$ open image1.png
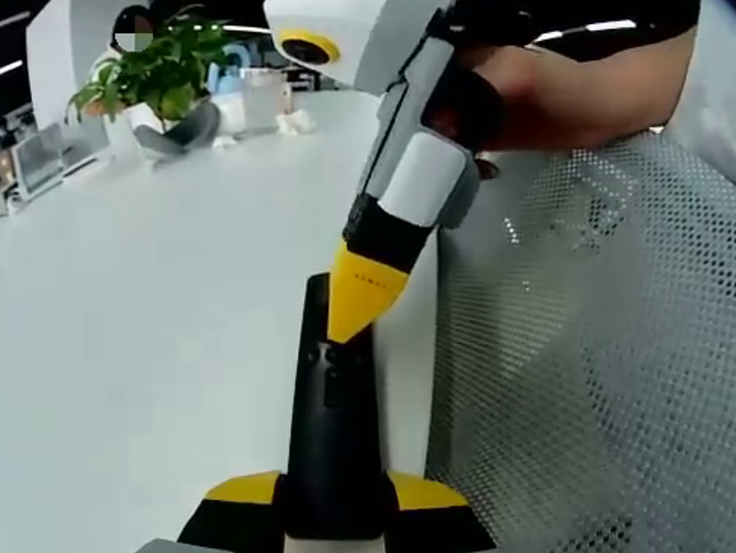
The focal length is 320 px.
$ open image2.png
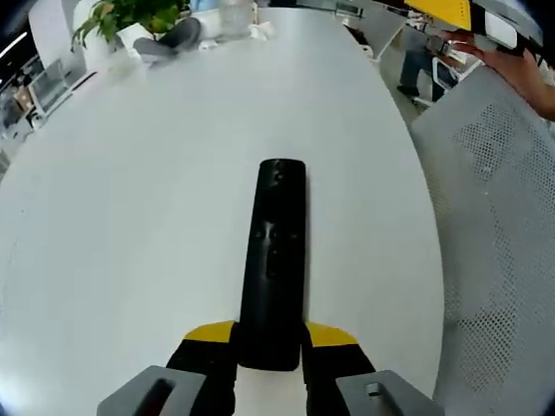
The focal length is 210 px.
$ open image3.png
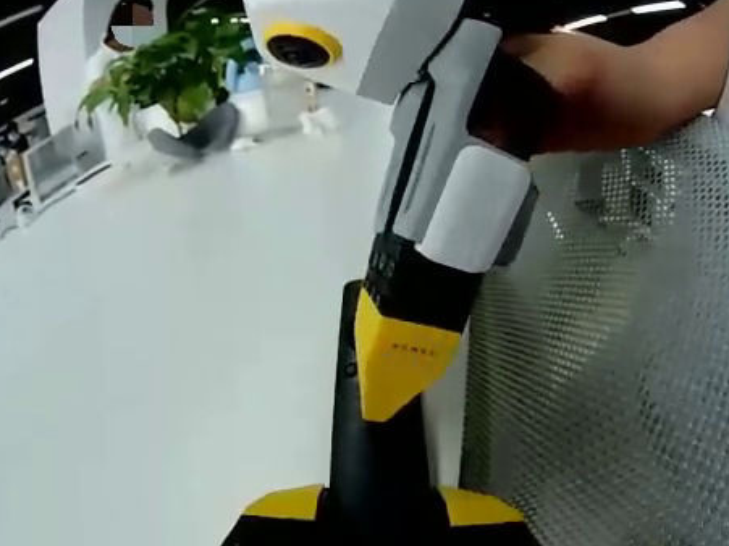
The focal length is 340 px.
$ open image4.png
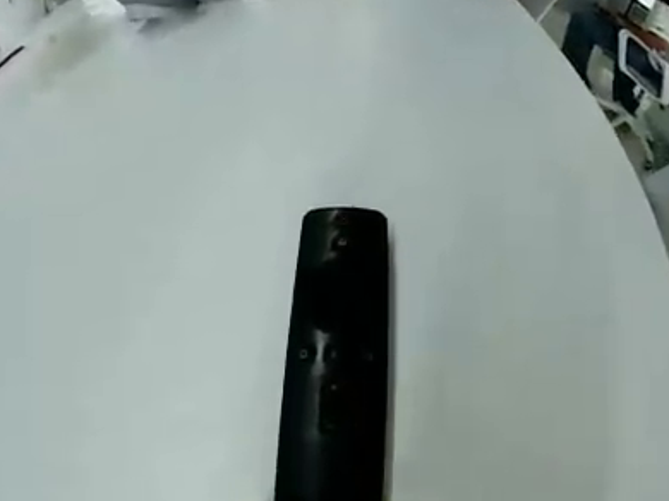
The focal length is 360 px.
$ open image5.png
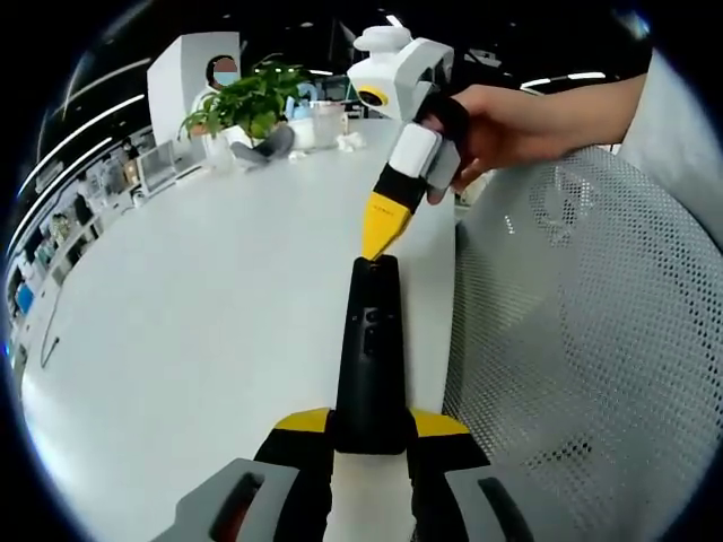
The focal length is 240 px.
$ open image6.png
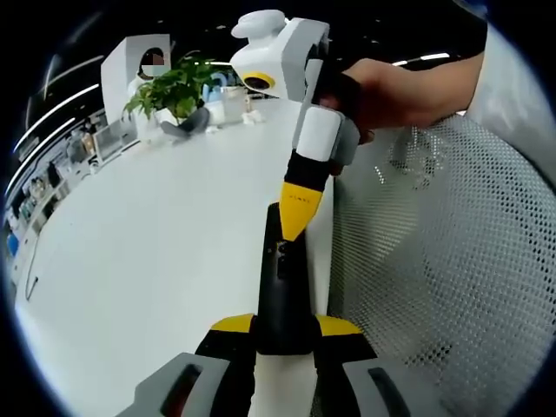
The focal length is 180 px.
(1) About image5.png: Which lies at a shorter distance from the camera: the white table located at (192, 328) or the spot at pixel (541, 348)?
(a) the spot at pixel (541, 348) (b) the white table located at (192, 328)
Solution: (a)
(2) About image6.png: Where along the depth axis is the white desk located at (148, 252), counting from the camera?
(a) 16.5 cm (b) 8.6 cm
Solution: (a)
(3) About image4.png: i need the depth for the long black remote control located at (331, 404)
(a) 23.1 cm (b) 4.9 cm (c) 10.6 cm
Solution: (c)
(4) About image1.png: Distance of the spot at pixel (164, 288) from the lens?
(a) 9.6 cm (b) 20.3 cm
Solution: (b)
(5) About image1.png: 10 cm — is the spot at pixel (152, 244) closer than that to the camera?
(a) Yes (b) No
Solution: (b)
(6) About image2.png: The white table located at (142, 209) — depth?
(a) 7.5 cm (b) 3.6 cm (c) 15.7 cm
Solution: (c)
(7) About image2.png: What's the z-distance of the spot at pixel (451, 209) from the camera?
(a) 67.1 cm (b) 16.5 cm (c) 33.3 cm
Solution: (b)
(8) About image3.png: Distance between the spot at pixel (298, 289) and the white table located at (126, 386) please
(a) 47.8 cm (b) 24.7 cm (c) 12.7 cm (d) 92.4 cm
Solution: (c)
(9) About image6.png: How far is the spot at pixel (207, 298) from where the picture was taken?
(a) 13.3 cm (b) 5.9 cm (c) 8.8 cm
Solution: (a)
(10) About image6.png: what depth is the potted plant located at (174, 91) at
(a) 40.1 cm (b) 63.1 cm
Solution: (a)
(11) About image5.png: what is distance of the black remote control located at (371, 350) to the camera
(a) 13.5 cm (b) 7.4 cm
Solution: (a)
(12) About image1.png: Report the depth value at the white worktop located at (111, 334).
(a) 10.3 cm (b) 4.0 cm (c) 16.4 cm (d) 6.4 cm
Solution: (c)
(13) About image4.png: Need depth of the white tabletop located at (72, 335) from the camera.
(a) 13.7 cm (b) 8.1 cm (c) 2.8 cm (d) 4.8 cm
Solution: (a)
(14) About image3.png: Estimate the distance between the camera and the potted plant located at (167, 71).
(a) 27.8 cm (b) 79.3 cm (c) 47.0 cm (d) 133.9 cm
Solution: (c)
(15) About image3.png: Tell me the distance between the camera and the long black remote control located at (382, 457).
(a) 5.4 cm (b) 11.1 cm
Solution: (b)
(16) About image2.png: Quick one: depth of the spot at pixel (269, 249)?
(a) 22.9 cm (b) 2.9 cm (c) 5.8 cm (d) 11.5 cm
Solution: (d)
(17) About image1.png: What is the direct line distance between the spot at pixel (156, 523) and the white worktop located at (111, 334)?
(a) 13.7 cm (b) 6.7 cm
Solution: (a)
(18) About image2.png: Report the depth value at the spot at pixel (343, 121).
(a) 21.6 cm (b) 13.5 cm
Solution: (a)
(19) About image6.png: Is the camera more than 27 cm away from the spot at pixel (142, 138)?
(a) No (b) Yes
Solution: (b)
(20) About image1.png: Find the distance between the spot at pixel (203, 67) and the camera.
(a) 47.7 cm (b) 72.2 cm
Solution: (a)
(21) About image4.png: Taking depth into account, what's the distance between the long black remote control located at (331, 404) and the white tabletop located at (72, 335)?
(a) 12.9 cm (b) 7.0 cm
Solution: (a)
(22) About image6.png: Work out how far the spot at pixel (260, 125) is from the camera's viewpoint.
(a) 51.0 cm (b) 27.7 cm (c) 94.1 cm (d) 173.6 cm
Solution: (a)
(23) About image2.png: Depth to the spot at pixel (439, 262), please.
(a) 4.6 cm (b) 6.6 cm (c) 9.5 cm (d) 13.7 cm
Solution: (d)
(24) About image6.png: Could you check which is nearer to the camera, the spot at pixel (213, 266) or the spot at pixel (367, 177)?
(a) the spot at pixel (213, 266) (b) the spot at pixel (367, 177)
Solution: (a)
